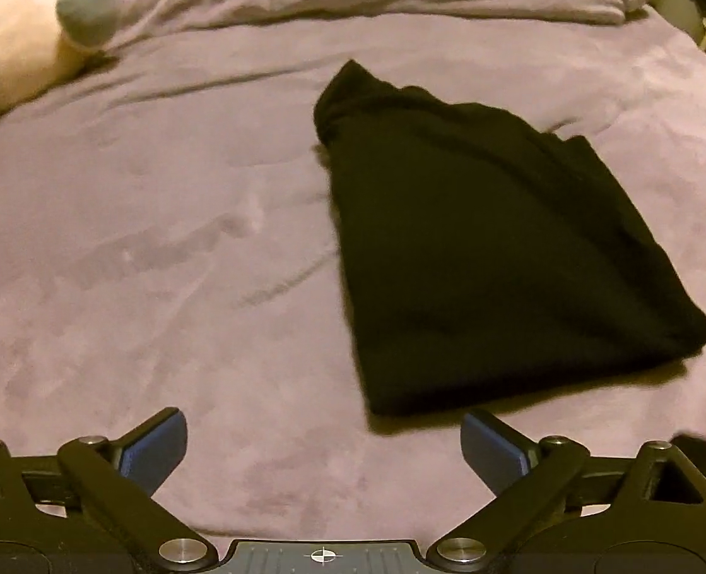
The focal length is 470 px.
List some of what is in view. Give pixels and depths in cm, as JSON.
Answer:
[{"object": "purple bed", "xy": [100, 274], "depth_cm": 31.0}, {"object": "black garment", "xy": [491, 254], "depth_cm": 25.4}]

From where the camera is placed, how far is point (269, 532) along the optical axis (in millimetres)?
190

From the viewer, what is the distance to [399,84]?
462 mm

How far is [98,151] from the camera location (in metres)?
0.42

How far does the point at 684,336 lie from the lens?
0.753 ft

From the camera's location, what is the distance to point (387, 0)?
596mm

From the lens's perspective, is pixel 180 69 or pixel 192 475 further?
pixel 180 69

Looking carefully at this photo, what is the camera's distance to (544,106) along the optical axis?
0.43 meters

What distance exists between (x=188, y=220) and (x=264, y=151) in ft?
0.33

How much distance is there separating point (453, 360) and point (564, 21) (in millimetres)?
667

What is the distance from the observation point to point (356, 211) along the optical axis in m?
0.28

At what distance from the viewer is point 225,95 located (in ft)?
1.53

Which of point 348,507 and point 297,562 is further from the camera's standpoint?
point 348,507

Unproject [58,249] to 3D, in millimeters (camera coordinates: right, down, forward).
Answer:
(-237, -32, 330)

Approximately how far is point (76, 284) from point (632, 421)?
0.38 metres

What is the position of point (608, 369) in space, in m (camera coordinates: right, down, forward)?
(0.139, 0.043, 0.227)

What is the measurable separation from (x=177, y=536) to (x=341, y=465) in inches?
6.21

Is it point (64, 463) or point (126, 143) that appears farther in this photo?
point (126, 143)
